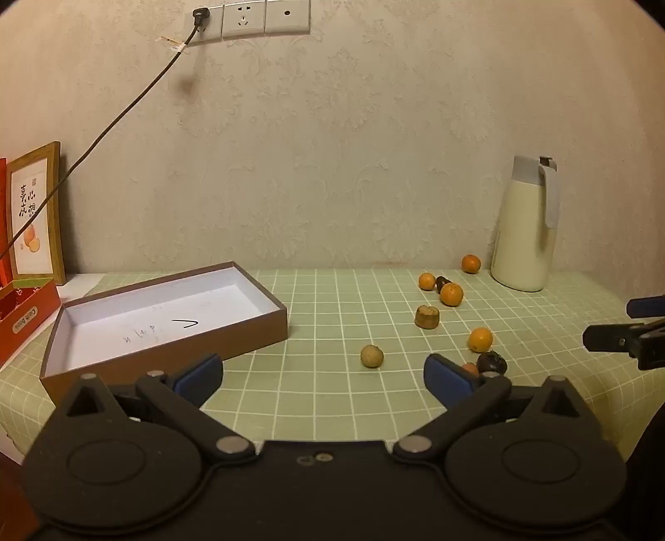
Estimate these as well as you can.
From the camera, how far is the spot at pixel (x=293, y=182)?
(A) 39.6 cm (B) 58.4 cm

B

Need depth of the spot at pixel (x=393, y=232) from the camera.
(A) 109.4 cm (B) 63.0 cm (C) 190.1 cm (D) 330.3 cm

B

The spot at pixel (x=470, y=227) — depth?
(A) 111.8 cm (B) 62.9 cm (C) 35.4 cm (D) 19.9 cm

B

